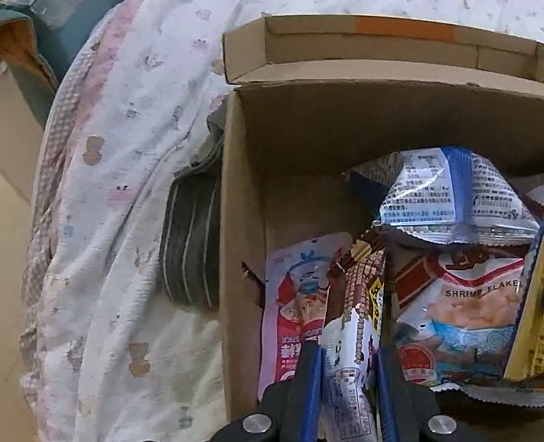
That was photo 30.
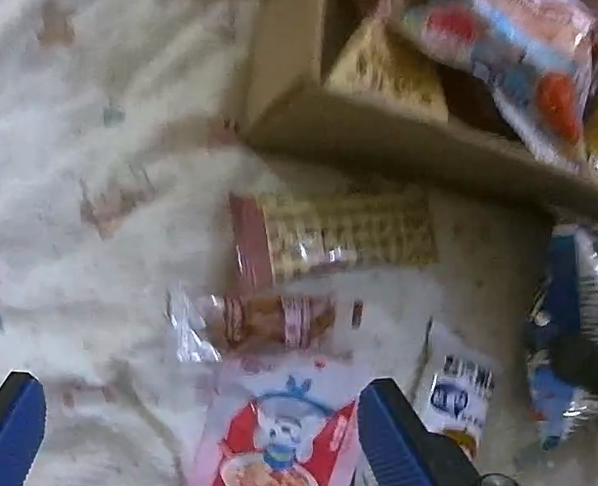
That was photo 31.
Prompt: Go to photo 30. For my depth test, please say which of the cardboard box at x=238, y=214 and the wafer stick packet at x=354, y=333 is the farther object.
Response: cardboard box

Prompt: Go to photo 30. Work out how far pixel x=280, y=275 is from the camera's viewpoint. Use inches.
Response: 9.2

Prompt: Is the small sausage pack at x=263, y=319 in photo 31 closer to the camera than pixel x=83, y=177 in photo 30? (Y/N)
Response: Y

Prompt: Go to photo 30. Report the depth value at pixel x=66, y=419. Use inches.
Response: 9.3

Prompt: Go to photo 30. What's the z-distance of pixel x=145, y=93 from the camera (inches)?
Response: 13.8

